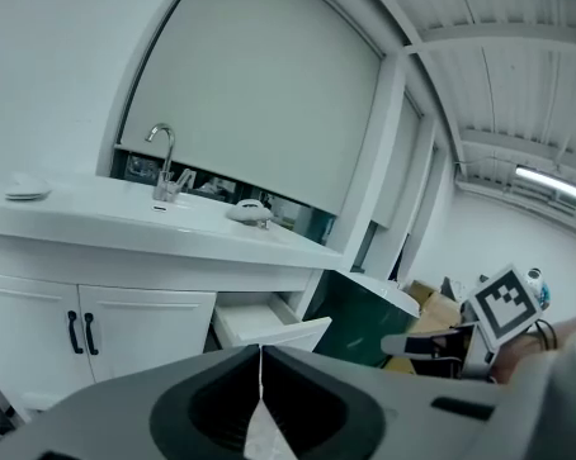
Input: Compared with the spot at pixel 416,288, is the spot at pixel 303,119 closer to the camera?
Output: Yep
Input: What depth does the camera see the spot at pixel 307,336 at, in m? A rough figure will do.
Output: 0.47
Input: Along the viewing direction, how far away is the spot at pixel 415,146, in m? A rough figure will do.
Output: 2.23
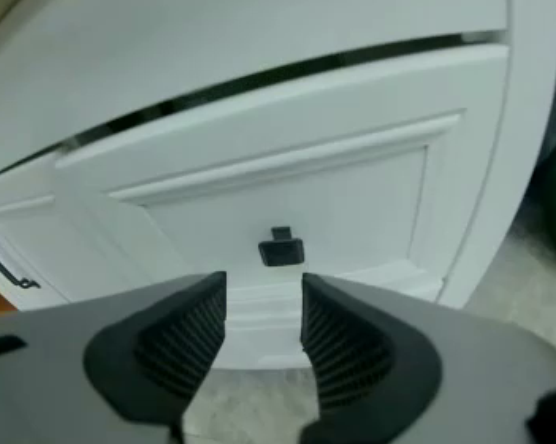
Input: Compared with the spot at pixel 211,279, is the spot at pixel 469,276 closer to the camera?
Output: Nope
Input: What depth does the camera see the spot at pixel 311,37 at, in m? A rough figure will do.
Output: 0.08
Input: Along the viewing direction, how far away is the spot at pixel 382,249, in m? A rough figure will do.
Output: 0.19
